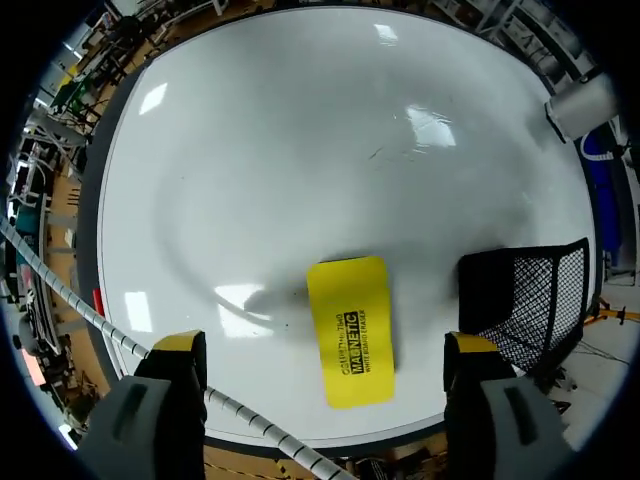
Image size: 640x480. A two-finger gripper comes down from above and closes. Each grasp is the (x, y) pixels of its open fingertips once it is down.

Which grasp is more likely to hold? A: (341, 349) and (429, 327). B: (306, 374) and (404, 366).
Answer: B

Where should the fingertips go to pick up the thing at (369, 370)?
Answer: [[303, 341], [398, 326]]

